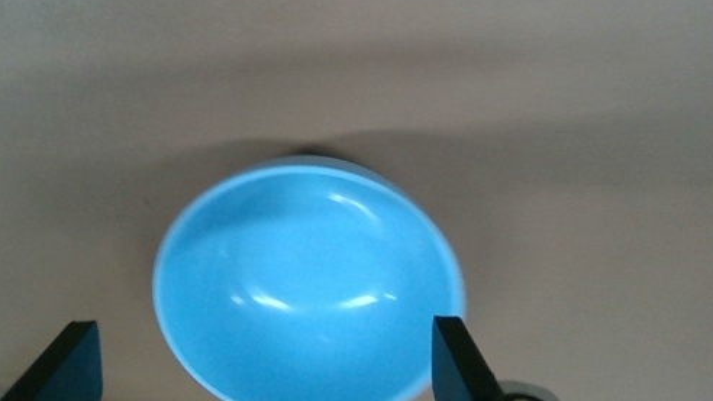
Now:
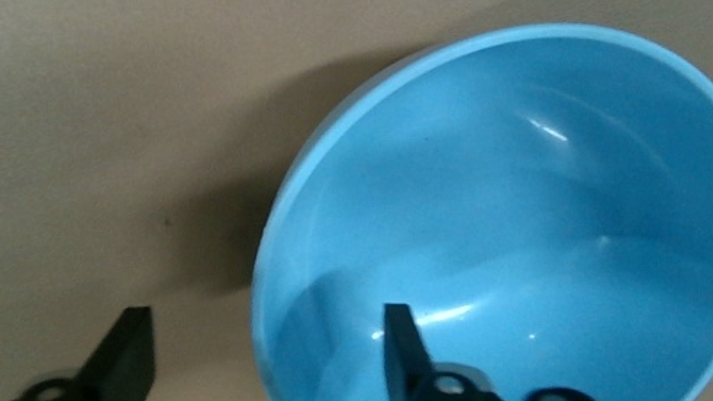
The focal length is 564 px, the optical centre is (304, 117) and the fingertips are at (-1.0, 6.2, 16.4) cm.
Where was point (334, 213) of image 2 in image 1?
[235, 226]
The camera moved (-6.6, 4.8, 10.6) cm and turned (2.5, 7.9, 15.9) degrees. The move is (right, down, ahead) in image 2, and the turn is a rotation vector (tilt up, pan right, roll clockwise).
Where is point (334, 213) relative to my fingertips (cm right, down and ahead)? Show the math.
In image 1: (235, 226)
Lens distortion: small
Corrected for the turn = (235, 226) rotated by (-2.5, -7.9, -15.9) degrees = (192, 281)
Disparity in x = 192 - 334 = -142 px
Pixels from centre = 192 - 304 = -112 px
Depth = (focal length * move right - pixels from centre * move ahead) / disparity = (564 * (-6.6) - (-112) * 10.6) / (-142) = (-3722.4 - (-1187.2)) / (-142) = -2535.2 / (-142) = 17.9 cm
Right of the camera = (x - centre x) * depth / focal length = (334 - 304) * 17.9 / 564 = 1.0 cm
Down from the camera = (y - centre y) * depth / focal length = (213 - 117) * 17.9 / 564 = 3.0 cm
Offset = (right, down, depth) - fingertips = (1.0, 3.0, 17.9) - (-1.0, 6.2, 16.4) = (2.0, -3.2, 1.5) cm
Between the fingers? no
